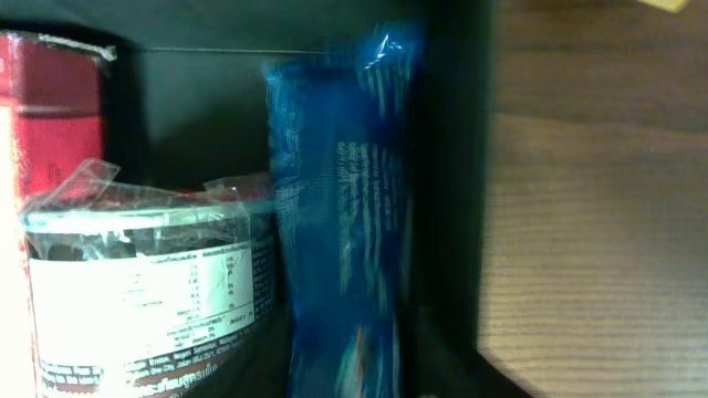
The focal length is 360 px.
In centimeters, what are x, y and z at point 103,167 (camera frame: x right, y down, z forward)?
(-8.8, -1.1, 12.7)

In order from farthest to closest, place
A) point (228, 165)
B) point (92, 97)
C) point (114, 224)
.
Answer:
point (228, 165) → point (92, 97) → point (114, 224)

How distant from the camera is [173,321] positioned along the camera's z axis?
8.9 centimetres

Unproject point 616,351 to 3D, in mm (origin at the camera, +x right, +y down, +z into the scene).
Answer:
(119, 69, 159)

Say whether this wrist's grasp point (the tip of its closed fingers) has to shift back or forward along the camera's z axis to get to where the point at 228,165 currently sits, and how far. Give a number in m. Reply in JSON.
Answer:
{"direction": "forward", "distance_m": 0.055}

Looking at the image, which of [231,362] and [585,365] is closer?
[231,362]

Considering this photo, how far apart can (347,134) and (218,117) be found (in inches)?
3.00

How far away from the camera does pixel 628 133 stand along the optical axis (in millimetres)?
153

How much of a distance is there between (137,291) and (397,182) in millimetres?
71

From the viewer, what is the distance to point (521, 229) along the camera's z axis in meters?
0.155

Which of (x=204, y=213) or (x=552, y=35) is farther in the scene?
(x=552, y=35)

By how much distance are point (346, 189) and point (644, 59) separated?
0.149 m

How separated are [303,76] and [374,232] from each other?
4.9cm

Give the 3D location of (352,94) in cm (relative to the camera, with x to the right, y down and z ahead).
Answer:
(0.0, -2.8, 9.9)

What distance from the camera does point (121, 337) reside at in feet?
0.284

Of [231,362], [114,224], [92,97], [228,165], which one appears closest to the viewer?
[231,362]

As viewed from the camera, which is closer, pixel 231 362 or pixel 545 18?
pixel 231 362

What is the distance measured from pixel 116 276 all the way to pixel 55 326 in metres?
0.019

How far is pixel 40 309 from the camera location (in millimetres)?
87

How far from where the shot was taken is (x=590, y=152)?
154 millimetres

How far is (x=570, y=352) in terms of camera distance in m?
0.159

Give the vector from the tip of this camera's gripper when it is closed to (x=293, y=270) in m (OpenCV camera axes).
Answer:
(-0.015, -0.015, 0.002)

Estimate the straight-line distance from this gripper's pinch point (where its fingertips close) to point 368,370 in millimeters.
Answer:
11

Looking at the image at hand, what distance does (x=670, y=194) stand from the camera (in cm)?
15.5

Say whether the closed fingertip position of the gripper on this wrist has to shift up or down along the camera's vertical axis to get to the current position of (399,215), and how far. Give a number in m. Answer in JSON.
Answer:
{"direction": "up", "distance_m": 0.030}

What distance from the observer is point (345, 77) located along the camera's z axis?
0.100 metres
